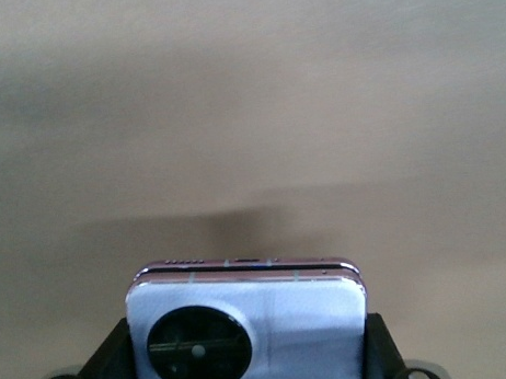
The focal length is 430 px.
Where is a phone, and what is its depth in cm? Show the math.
Pixel: (246, 347)
Opposite edges: (134, 346), (363, 346)
Apparent size = 363 − 134 = 229 px
Real size ≈ 7.0 cm
Depth = focal length × real size ÷ apparent size = 430 × 7.0 ÷ 229 = 13.1 cm
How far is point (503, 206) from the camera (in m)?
0.22
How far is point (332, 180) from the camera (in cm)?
20.2
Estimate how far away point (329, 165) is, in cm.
19.9
